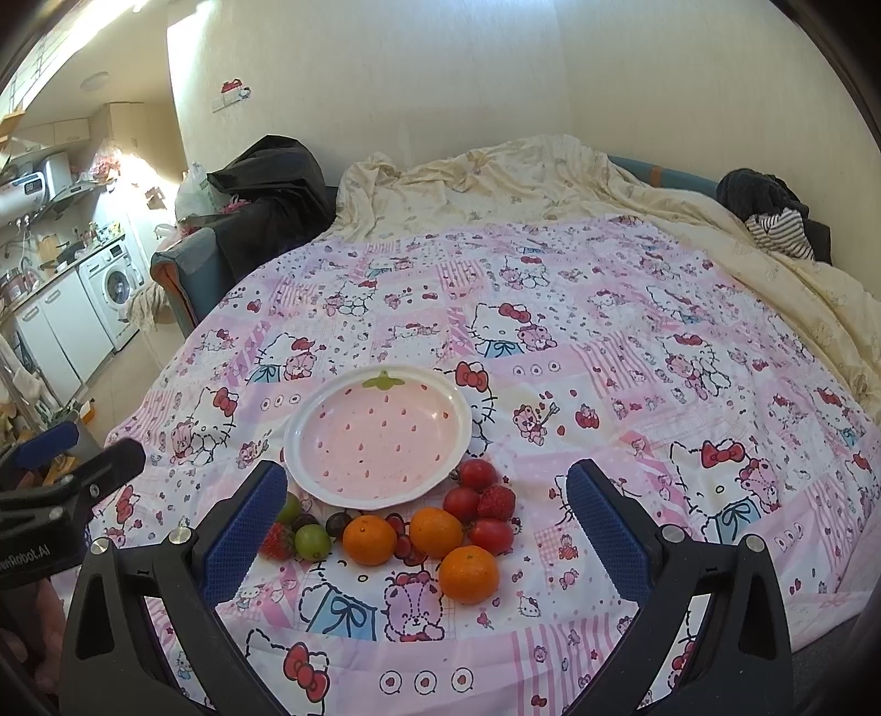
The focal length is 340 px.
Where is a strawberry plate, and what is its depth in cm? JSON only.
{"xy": [380, 435], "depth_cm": 36.6}
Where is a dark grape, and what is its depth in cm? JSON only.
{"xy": [339, 524], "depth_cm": 26.3}
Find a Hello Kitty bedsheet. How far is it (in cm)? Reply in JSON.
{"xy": [634, 342], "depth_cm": 39.3}
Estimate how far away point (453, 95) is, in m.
1.236
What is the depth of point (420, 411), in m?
0.387
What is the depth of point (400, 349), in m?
0.459
